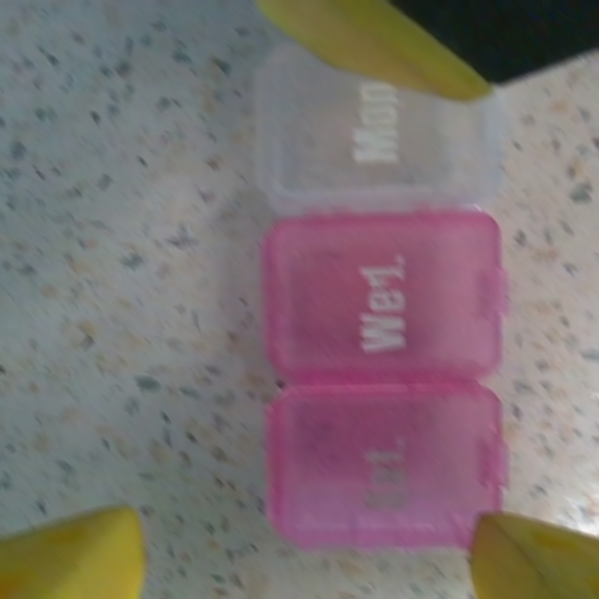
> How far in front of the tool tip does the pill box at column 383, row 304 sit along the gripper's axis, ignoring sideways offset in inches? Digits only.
0.8
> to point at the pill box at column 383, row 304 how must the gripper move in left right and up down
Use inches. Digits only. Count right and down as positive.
[+0.5, -1.4]
